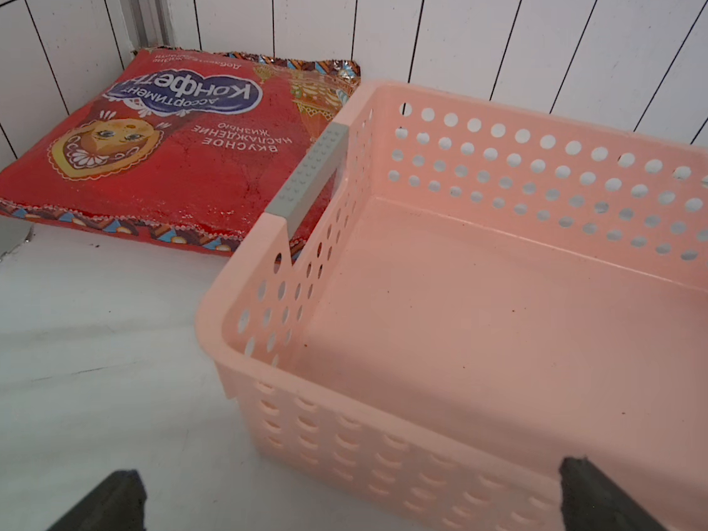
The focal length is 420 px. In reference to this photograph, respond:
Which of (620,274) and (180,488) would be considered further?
(620,274)

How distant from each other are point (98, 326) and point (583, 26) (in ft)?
1.274

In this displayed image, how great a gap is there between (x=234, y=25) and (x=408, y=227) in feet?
0.738

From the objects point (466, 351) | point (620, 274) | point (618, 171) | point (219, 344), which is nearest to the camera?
point (219, 344)

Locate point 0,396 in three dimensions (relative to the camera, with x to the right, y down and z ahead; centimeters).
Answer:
(-15.6, 5.4, 17.8)

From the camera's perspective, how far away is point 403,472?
13.9cm

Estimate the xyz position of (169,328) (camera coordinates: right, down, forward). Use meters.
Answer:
(-0.093, 0.029, 0.208)

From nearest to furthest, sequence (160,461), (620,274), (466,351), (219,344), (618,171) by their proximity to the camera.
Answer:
(219,344), (160,461), (466,351), (618,171), (620,274)

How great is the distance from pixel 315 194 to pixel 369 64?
219mm

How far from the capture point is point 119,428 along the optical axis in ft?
0.577

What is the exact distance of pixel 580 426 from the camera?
205 mm

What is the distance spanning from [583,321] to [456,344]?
0.256ft

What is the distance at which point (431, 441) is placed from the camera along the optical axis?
122 mm

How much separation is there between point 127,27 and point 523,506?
42.5 cm

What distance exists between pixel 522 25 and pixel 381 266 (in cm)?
22.6

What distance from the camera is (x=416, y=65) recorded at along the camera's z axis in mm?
360

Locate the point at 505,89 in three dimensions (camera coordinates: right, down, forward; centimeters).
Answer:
(13.1, -14.4, 36.9)

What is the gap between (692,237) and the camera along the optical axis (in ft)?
0.860

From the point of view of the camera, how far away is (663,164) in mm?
238

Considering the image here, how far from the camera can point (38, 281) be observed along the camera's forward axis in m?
0.216

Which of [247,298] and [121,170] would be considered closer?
[247,298]

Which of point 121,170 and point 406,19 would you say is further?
point 406,19

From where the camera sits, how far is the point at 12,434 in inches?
6.68
